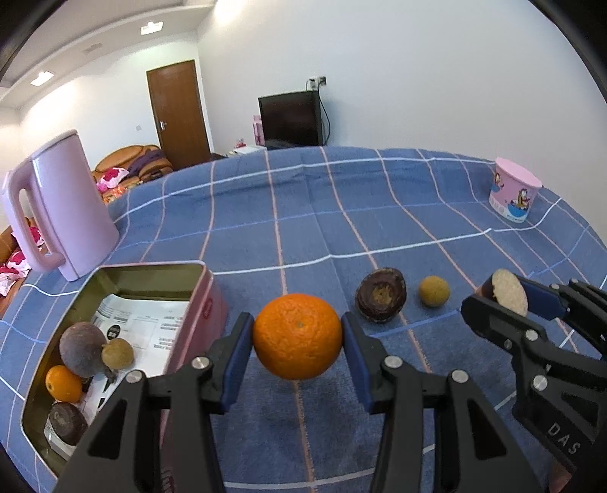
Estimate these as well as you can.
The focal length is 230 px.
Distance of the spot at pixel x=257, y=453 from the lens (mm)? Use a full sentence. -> Measured from the camera, the spot at pixel x=257, y=453 is 98 mm away.
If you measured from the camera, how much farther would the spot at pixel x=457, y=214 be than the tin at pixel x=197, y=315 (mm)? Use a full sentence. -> Along the optical axis, the spot at pixel x=457, y=214 is offset behind the tin at pixel x=197, y=315 by 141 mm.
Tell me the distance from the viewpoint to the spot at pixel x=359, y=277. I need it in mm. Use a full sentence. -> From where the picture was taken, the spot at pixel x=359, y=277 is about 203 mm away.
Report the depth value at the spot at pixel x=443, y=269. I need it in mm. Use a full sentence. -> The distance from the camera to the spot at pixel x=443, y=269 is 199 mm.
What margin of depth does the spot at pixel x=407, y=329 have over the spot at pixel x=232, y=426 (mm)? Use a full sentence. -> Behind the spot at pixel x=232, y=426, at a greater camera distance, sits the spot at pixel x=407, y=329, by 44 mm.
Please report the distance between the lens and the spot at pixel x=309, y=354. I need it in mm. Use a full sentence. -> From the lens, the spot at pixel x=309, y=354 is about 97 mm away.
